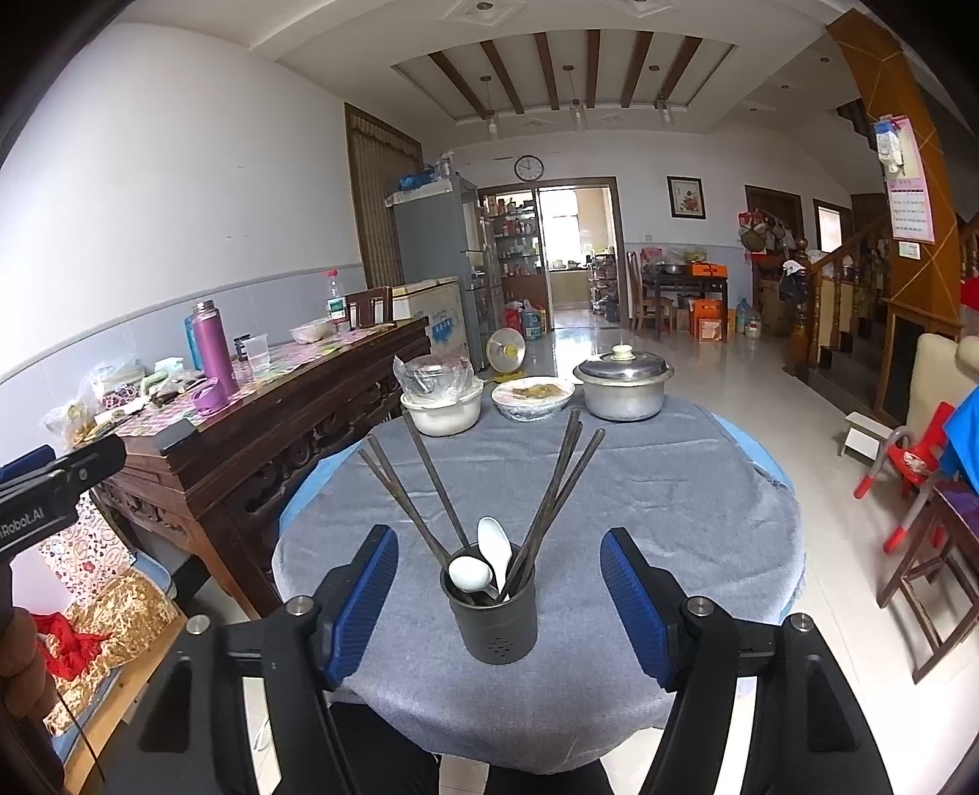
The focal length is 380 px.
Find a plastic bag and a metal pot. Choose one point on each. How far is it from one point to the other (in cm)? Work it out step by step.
Plastic bag: at (436, 379), depth ≈ 75.3 cm
Metal pot: at (623, 382), depth ≈ 70.7 cm
Gap in the image plane ≈ 37.1 cm
Depth gap = 75.3 - 70.7 = 4.6 cm
Straight-line distance = sqrt(gap in the image plane^2 + depth gap^2) = sqrt(37.1^2 + 4.6^2) = 37.4 cm
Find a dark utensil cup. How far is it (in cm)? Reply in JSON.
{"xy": [497, 633], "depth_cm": 28.5}
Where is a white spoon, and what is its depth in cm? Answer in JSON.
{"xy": [494, 545], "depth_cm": 31.9}
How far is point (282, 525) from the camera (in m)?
0.555
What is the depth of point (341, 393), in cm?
80.2
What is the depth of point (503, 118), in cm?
310.1
